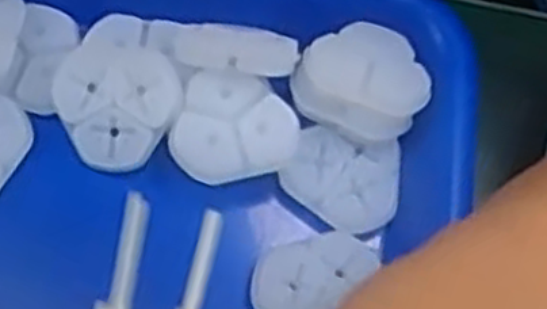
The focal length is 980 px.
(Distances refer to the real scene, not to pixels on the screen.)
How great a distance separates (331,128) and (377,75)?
0.022 m

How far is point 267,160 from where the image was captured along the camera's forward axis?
0.287 meters

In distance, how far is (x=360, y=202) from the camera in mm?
295

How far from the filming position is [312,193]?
0.296 m

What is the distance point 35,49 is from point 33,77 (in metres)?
0.011

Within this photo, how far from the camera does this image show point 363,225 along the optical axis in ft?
0.962

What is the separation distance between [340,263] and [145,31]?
3.73 inches

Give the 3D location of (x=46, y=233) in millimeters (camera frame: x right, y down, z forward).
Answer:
(-69, 24, 295)

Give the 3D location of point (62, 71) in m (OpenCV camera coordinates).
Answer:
(-0.062, -0.025, 0.287)

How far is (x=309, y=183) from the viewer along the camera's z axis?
0.973ft

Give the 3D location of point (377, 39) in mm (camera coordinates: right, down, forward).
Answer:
(31, -35, 301)

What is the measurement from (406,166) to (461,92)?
0.027 m

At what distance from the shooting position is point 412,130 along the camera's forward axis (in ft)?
0.983

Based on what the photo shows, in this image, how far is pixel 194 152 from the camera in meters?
0.285

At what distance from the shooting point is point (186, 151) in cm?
28.5

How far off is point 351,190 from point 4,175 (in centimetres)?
10.4

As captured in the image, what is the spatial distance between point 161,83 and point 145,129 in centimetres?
1.4

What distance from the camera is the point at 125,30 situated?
30.8 cm
